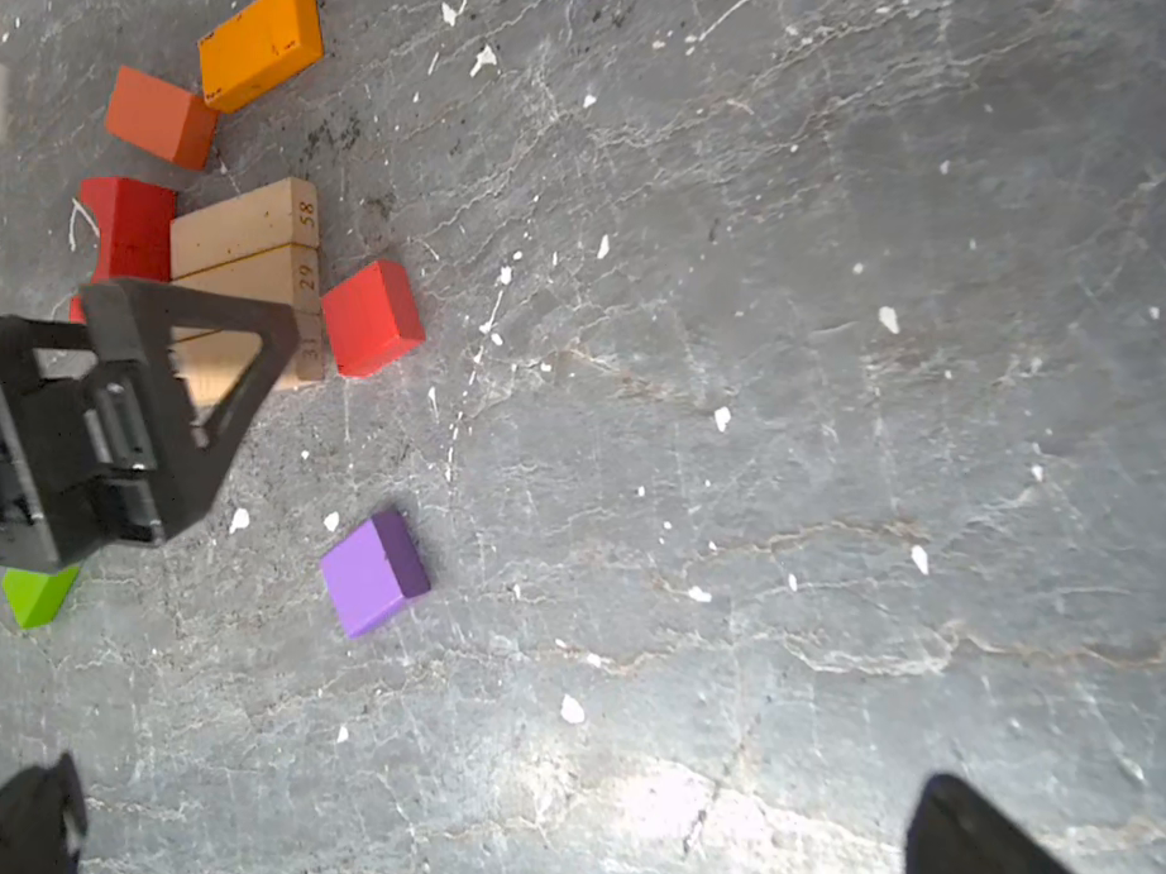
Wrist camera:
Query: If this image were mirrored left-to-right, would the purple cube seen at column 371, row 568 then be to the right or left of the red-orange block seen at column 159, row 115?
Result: Left.
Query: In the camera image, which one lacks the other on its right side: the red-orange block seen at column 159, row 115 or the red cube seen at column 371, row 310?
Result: The red cube.
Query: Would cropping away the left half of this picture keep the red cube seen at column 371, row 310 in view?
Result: No.
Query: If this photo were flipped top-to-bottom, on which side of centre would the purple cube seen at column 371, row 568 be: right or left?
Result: Left.
